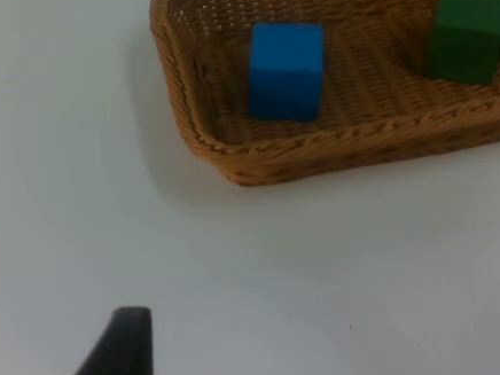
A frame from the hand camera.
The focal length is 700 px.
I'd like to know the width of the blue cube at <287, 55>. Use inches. 1.9 in
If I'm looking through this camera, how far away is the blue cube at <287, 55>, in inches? 19.2 in
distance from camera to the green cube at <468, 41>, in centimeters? 49.8 cm
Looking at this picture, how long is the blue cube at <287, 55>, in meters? 0.068 m
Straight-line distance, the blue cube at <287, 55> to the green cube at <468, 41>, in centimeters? 12.9 cm
